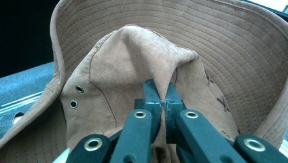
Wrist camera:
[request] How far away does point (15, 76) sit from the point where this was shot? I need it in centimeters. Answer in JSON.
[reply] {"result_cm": 142.5}
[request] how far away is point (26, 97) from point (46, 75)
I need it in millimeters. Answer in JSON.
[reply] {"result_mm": 273}
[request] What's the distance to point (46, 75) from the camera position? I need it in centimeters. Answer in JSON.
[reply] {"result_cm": 145.8}
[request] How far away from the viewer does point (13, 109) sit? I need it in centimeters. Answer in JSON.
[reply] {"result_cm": 119.5}
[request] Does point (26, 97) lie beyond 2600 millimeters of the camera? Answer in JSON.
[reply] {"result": false}
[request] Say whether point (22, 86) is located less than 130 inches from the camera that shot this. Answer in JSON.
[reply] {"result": true}
